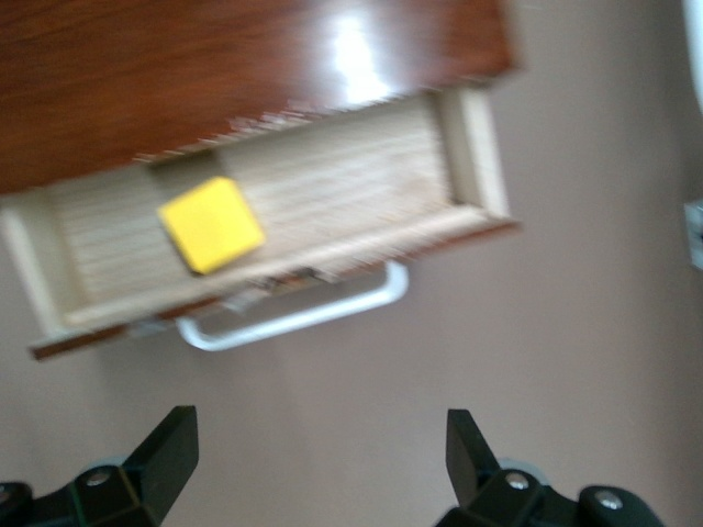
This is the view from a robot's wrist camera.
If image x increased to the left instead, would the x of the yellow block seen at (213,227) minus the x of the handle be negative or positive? positive
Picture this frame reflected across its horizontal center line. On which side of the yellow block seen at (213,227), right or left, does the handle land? right
